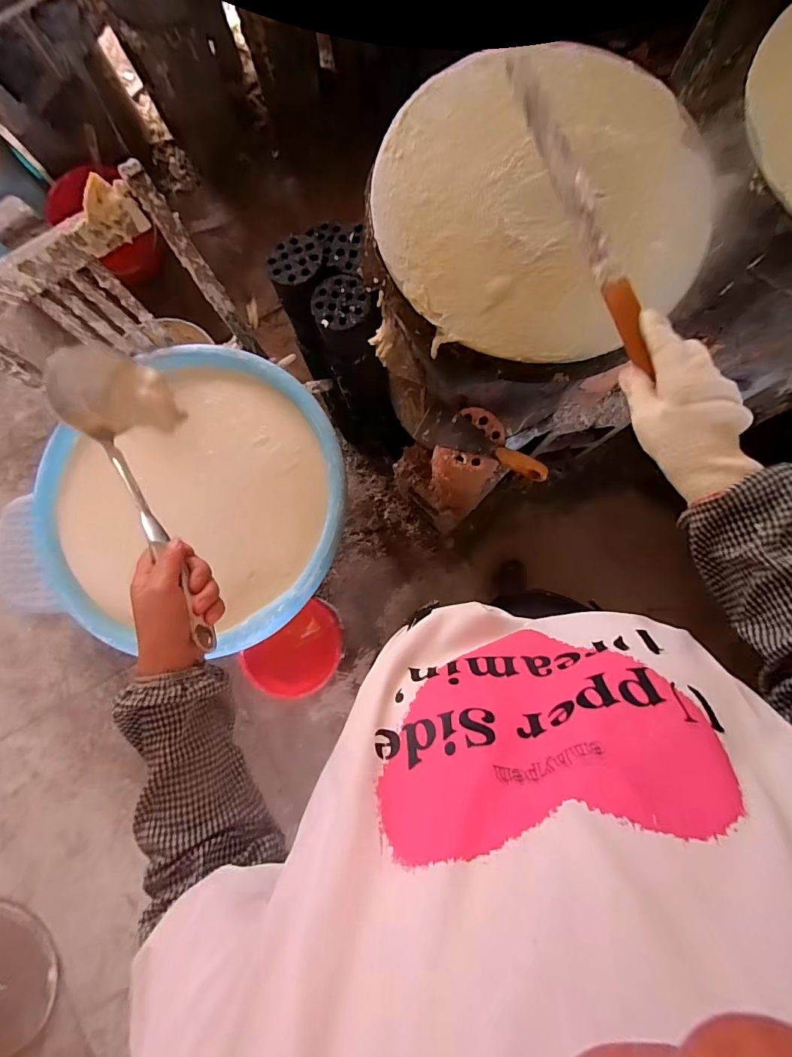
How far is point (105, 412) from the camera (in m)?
0.410
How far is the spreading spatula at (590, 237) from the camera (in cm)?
42.6
